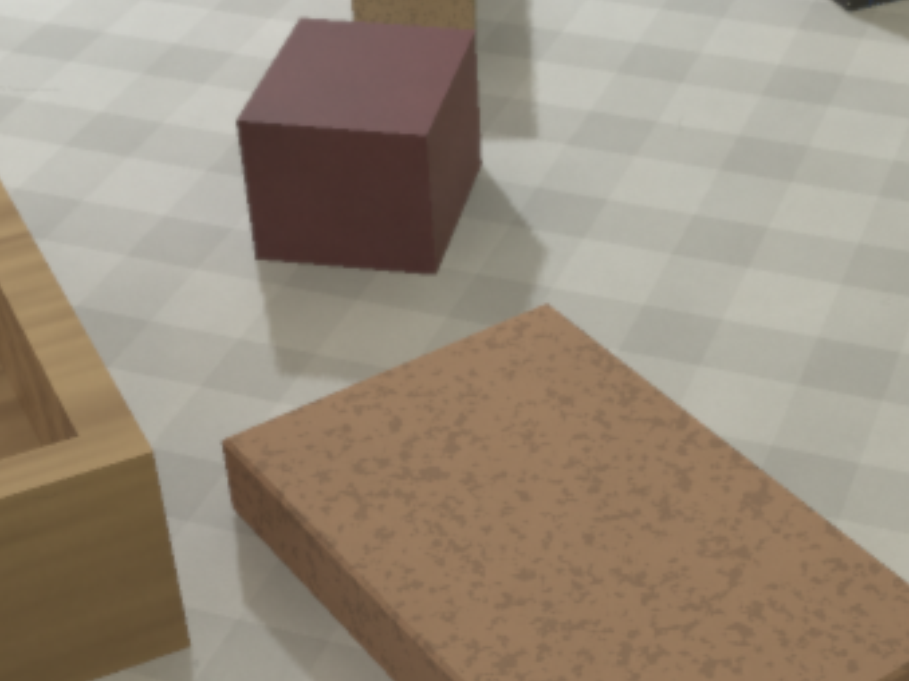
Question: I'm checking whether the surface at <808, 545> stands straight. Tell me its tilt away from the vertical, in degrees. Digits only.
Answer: 90

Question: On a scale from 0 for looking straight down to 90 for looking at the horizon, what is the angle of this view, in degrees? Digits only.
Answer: 55

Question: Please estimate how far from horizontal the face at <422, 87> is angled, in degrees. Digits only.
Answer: 0

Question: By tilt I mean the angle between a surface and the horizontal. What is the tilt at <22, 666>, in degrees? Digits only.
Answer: 90

